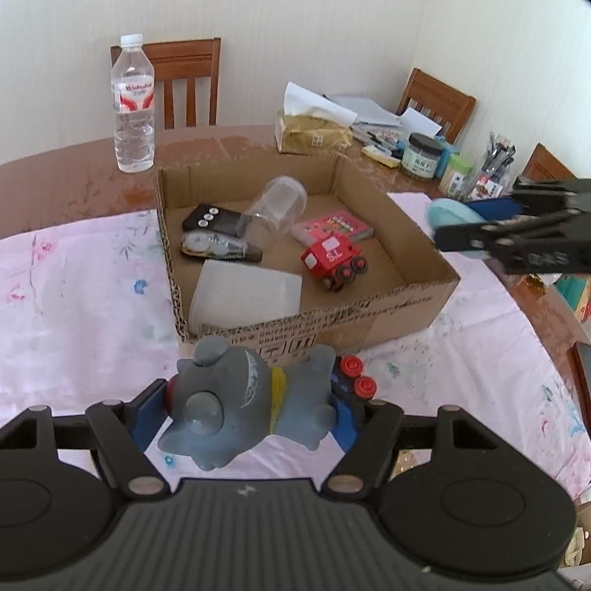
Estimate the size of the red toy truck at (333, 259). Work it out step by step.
True span ≈ 4.9 cm
Edges: (320, 240), (350, 283)
Apparent span = sqrt((350 - 320)^2 + (283 - 240)^2) = 52 px
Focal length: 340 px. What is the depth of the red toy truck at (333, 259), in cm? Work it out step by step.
Depth = focal length * true span / apparent span = 340 * 4.9 / 52 = 32.0 cm
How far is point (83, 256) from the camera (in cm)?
34.9
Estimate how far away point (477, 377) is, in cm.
28.8
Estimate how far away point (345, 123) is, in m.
0.509
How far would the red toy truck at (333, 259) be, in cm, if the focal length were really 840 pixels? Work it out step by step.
Depth = focal length * true span / apparent span = 840 * 4.9 / 52 = 79.2 cm
